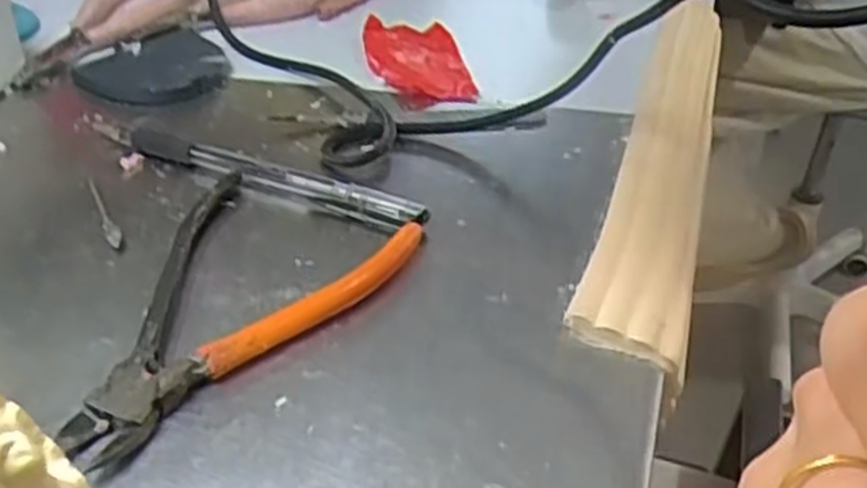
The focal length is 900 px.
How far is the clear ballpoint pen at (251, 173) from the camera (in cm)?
38.5
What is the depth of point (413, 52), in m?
0.474
